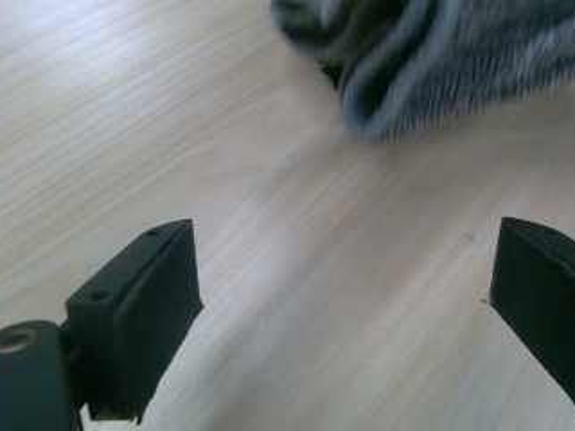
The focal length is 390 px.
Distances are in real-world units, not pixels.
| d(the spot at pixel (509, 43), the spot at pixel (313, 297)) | 111 mm |
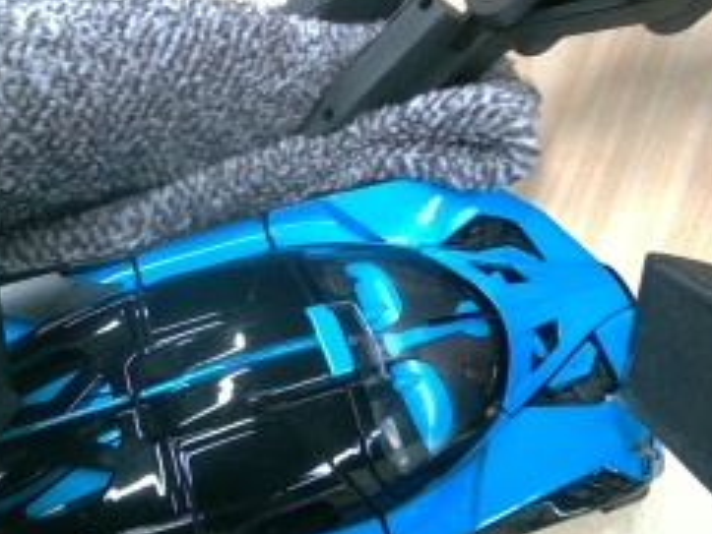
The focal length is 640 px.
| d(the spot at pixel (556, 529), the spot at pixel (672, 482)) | 25 mm |
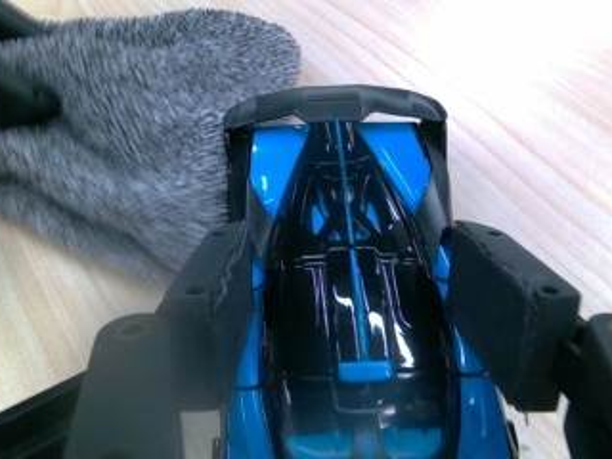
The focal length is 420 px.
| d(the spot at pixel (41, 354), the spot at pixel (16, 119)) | 77 mm |
